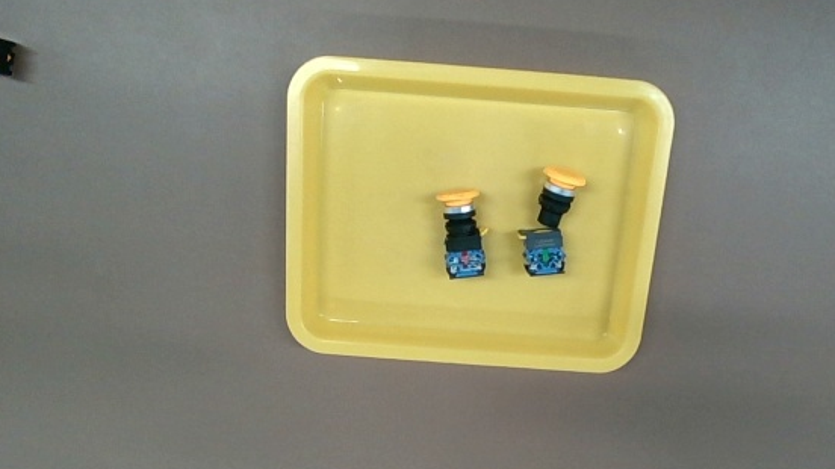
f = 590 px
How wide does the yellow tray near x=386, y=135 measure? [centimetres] 33.1 cm.
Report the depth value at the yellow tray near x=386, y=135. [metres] 0.531 m.
